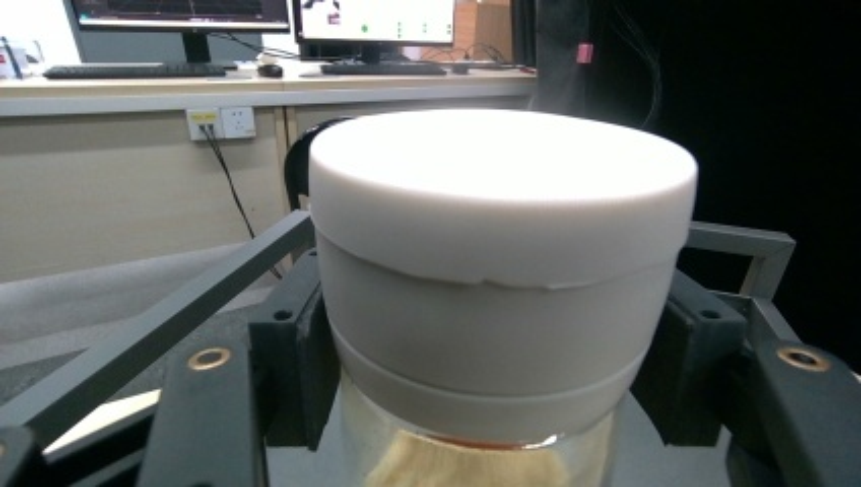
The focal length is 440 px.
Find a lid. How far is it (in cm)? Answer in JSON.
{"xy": [470, 197], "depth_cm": 5.2}
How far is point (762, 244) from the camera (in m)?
0.272
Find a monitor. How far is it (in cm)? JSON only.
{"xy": [374, 25], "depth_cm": 162.7}
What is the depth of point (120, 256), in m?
1.325
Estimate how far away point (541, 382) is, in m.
0.062
